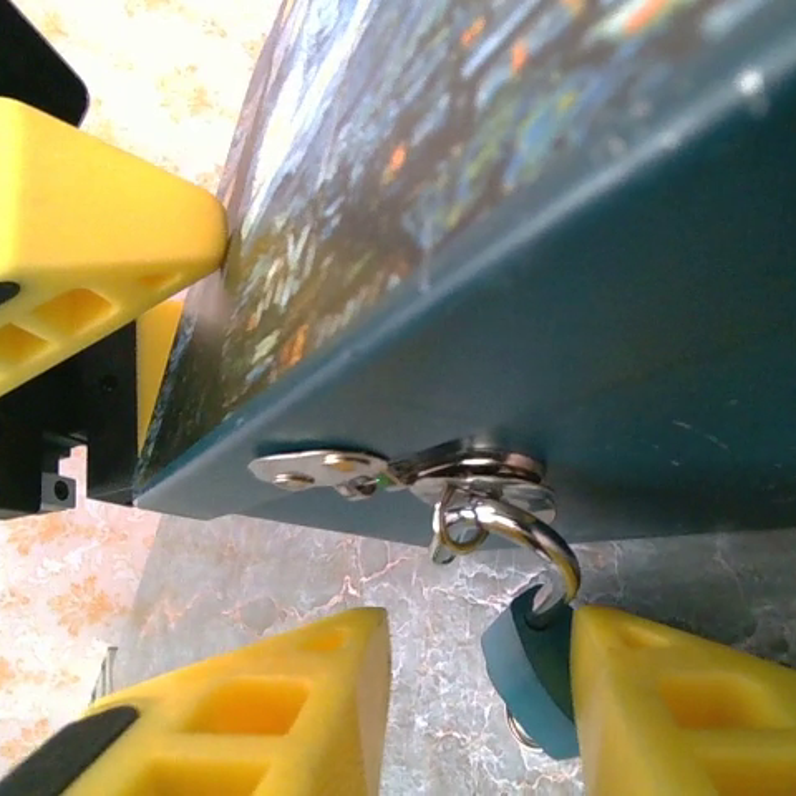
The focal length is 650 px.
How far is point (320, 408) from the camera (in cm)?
6.7
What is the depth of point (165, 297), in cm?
12.0
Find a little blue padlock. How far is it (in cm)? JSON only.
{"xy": [526, 645], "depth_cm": 10.4}
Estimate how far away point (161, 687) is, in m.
0.07
